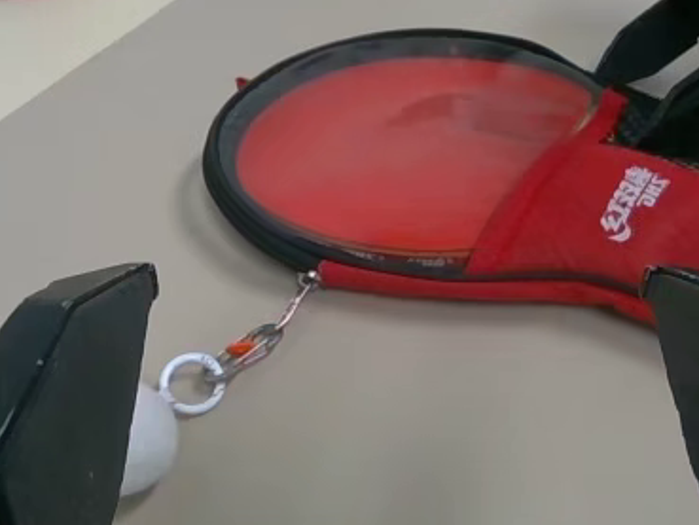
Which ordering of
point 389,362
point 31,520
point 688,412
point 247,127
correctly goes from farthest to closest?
point 247,127 > point 389,362 > point 688,412 > point 31,520

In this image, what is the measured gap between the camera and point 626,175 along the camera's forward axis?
0.872ft

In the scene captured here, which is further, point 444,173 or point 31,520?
point 444,173

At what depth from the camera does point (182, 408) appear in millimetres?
248

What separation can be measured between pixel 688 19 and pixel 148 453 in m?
0.290

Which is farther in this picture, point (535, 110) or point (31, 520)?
point (535, 110)

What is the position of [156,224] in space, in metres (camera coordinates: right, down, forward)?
(-0.087, -0.017, 0.333)

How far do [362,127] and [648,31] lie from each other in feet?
0.458

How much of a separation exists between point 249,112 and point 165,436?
182mm

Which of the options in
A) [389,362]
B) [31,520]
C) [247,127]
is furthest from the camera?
[247,127]

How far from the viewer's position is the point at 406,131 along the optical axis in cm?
34.4

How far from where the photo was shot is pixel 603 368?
0.771 ft

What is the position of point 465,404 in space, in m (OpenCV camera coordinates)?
(0.035, 0.043, 0.231)

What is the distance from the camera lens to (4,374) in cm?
6.7

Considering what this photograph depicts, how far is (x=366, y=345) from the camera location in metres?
0.257

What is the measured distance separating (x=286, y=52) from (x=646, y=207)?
0.262m

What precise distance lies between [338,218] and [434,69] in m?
0.122

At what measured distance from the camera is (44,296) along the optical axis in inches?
3.14

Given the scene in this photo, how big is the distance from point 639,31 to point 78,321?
331 millimetres

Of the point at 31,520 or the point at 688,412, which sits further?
the point at 688,412

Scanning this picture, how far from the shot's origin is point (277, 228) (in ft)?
0.962

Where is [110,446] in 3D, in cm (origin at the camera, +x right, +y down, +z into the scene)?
(-2.7, 2.0, 8.3)

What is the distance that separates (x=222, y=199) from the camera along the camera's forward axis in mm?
316
